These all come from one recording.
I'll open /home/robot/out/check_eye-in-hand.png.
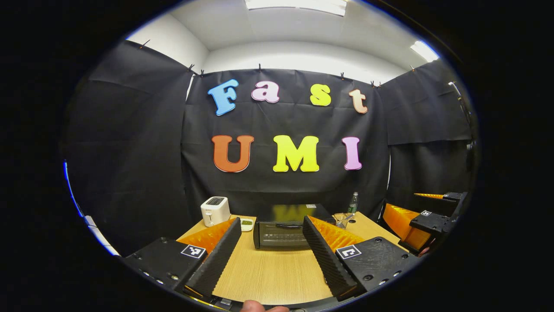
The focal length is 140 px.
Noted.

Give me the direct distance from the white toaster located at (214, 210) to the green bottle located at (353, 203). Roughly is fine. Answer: ~801 millimetres
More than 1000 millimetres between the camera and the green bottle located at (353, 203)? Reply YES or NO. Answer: NO
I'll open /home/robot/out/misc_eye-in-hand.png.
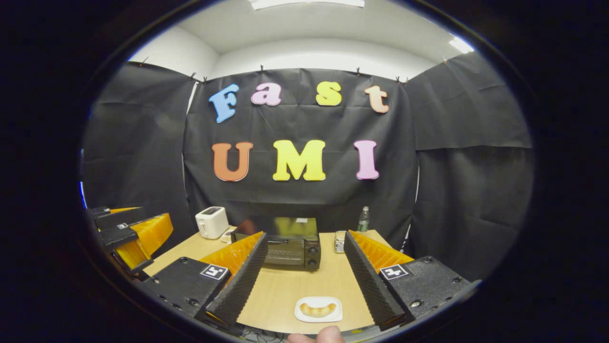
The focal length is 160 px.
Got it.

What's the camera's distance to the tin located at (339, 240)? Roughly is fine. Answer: That's 682 millimetres.
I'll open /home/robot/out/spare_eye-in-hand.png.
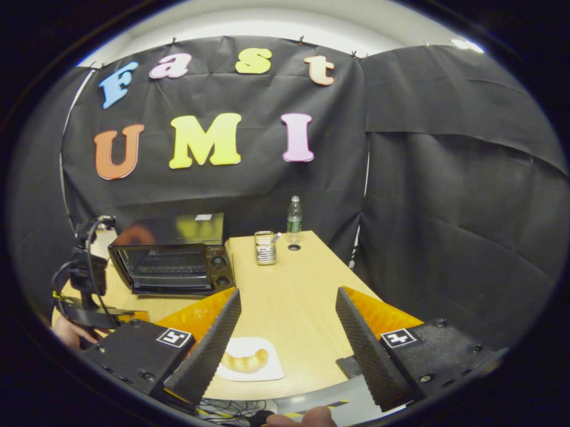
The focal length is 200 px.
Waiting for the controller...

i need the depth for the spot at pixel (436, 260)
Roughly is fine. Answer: The depth is 695 millimetres.
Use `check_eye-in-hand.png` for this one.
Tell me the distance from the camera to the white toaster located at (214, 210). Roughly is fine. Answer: The camera is 605 millimetres from the white toaster located at (214, 210).
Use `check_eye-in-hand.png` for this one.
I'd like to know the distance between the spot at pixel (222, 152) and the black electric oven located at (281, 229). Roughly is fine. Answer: The distance is about 699 millimetres.
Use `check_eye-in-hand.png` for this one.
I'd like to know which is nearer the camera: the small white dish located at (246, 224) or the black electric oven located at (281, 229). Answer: Closer: the black electric oven
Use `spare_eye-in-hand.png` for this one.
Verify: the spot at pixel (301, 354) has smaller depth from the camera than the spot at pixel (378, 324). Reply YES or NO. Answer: NO
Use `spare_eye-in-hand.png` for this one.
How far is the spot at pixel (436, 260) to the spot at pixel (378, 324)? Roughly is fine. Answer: Looks like 950 millimetres.
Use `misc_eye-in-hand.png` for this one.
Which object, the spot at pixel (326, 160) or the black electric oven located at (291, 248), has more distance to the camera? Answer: the spot at pixel (326, 160)
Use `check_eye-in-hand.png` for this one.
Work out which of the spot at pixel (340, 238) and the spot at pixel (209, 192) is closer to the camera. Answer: The spot at pixel (340, 238) is closest.
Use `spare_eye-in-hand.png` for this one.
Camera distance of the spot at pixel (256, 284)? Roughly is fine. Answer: Maybe 524 millimetres.
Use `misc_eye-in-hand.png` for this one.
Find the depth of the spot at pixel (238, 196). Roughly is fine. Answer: Roughly 984 millimetres.
